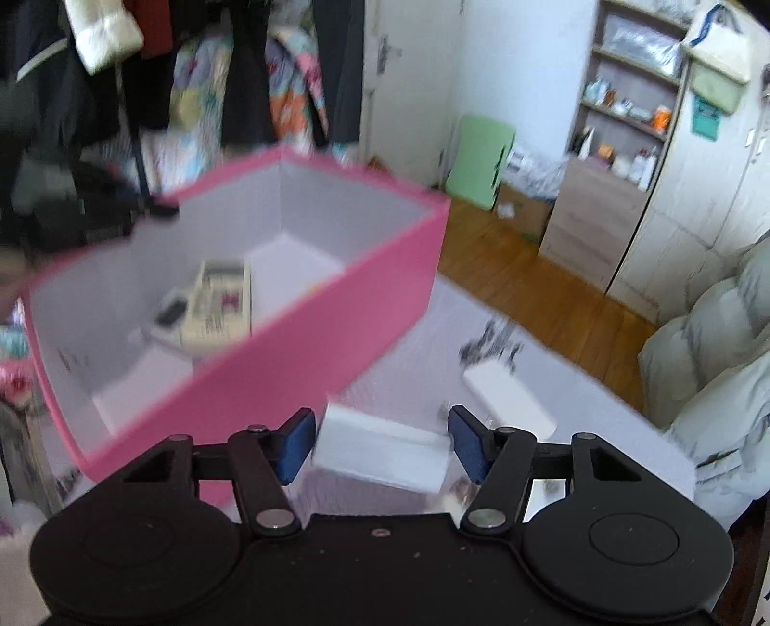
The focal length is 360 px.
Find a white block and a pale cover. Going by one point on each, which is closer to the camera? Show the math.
White block: pixel (385, 455), depth ≈ 12.4 cm
Pale cover: pixel (414, 357), depth ≈ 29.6 cm
Depths: 12.4 < 29.6
Closer: white block
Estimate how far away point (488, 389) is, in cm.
27.7
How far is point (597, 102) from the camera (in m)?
1.22
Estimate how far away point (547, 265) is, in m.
1.77
